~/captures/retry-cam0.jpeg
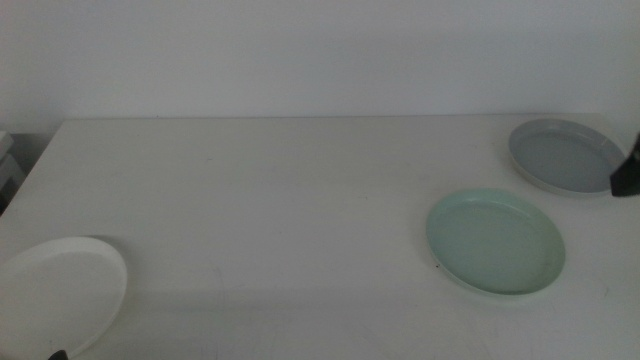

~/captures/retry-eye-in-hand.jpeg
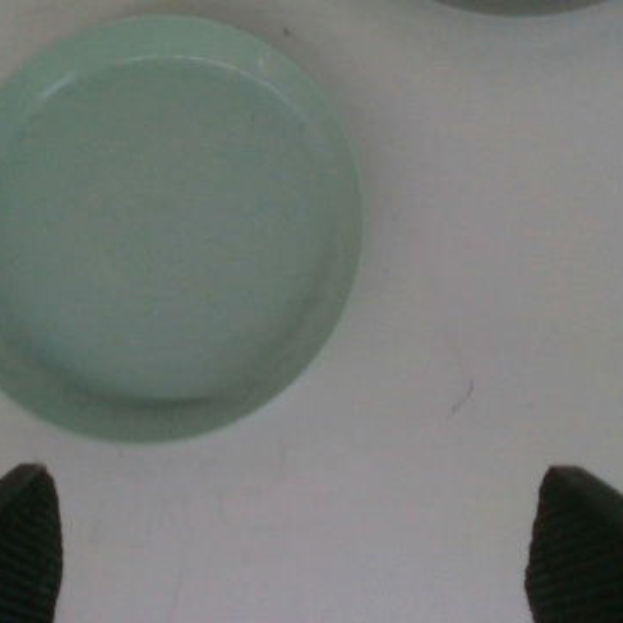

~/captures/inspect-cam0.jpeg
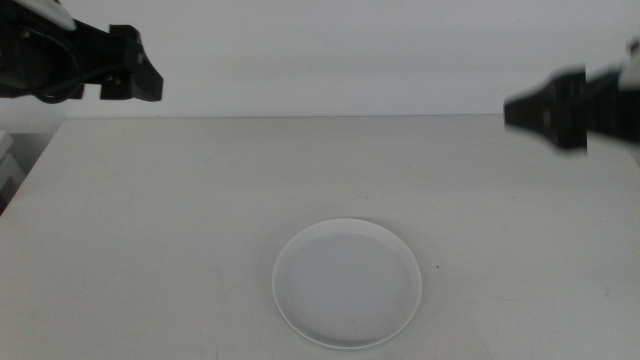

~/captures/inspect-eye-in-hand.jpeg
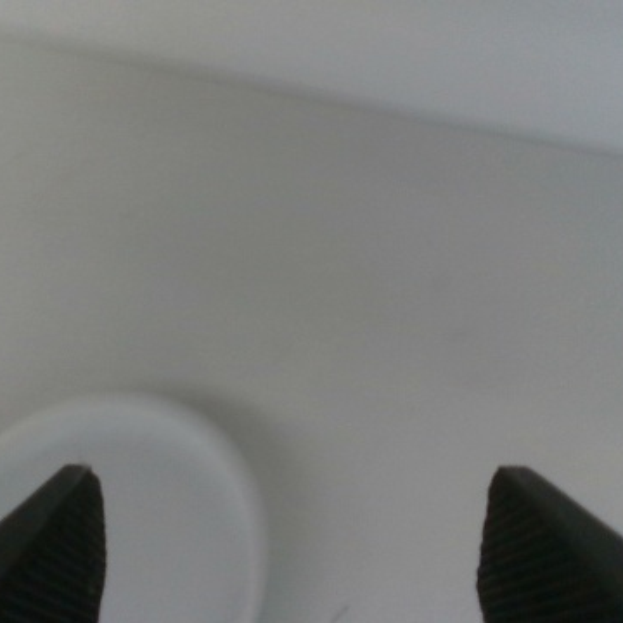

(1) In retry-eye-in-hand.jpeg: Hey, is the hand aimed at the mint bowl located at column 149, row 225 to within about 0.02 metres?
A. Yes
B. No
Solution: B. No
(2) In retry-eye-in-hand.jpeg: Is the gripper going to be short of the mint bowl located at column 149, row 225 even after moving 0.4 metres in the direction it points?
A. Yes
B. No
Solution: B. No
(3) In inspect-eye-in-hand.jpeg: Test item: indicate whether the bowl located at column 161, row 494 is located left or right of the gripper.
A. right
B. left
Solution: B. left
